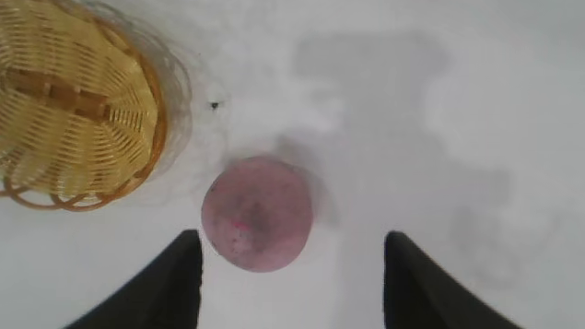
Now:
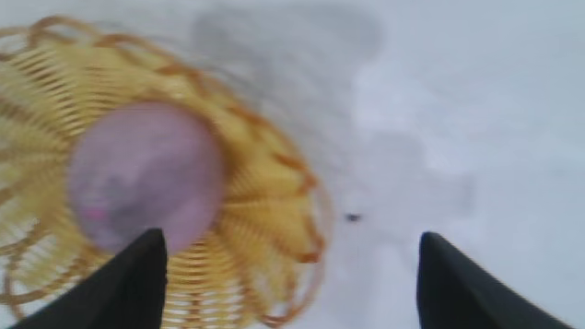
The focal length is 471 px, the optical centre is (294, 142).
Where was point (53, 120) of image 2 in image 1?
out of view
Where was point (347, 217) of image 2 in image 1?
[211, 106]
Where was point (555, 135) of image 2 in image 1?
[363, 22]
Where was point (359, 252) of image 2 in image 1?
[224, 135]
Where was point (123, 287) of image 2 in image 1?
on the gripper
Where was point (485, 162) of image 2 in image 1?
[310, 51]
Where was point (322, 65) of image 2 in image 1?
out of view
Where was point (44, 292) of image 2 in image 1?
out of view
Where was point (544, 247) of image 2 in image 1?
[366, 116]
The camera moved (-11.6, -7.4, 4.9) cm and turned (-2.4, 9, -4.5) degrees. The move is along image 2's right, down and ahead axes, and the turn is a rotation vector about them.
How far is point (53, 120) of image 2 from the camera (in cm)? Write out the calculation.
In image 1: out of view, so can't triangulate
Depth ≈ 20.5 cm
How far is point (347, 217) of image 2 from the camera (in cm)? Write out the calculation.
In image 1: (211, 106)
Lens distortion: small
Corrected for the turn = (211, 106) rotated by (2.4, -9, 4.5) degrees = (135, 74)
Parallax in x = 135 - 347 = -212 px
Pixels from centre = 135 - 294 = -159 px
Depth = (focal length × move right - pixels from centre × move ahead) / parallax = (471 × (-11.6) - (-159) × 4.9) / (-212) = (-5463.6 - (-779.1)) / (-212) = -4684.5 / (-212) = 22.1 cm
